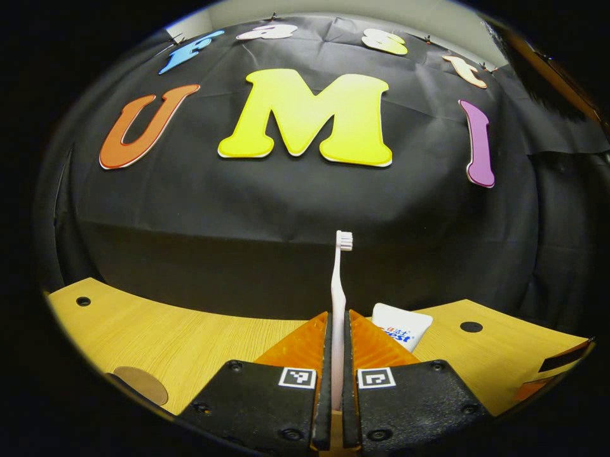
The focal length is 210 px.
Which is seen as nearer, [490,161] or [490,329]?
[490,329]

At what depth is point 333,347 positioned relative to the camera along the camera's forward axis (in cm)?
9.5

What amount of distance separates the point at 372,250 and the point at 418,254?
4.24 inches

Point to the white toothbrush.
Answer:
(338, 279)

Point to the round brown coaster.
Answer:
(141, 384)

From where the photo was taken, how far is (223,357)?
20.3 cm

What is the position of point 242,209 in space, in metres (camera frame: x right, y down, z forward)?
(-0.110, -0.038, 0.343)

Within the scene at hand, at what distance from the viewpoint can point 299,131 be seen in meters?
0.358

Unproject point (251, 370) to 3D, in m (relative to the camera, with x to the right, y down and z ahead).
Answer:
(-0.026, 0.067, 0.064)

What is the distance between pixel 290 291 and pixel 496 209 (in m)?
0.601

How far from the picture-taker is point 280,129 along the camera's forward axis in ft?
1.170

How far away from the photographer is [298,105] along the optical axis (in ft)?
1.167

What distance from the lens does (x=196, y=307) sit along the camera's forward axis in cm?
32.6

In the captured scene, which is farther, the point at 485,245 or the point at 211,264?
the point at 485,245

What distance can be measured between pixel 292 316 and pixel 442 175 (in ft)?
1.528

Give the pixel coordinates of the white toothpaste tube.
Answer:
(401, 328)

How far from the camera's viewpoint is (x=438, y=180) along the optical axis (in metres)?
0.367

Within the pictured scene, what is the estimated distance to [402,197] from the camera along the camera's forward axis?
1.183 ft

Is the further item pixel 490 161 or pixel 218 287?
pixel 490 161

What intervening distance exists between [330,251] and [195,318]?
0.950ft
